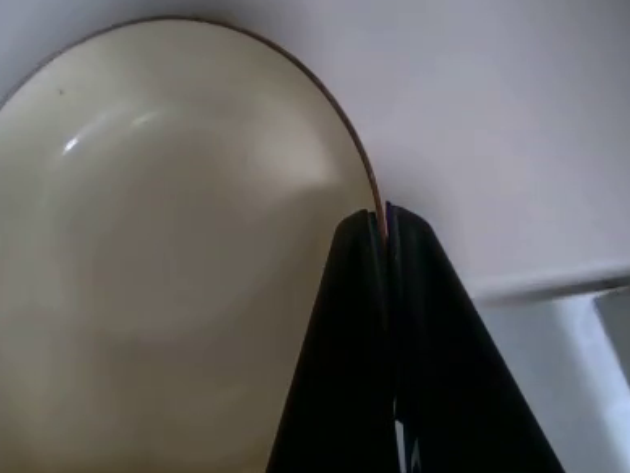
If I'm looking through this camera, how far away is point (x=36, y=144)? Answer in mm. Tell me briefly.

The depth of point (x=36, y=144) is 172 millimetres.

Please determine how far apart point (x=34, y=135) and point (x=36, y=144) are. Answer in mm. Tell me briefly.

Going straight from point (x=34, y=135) to point (x=36, y=144) covers 3 millimetres.

Does point (x=138, y=352) or point (x=598, y=423) sit farther from the camera? Tell me briefly.

In this photo, of point (x=138, y=352) and point (x=598, y=423), the more distant one is point (x=598, y=423).

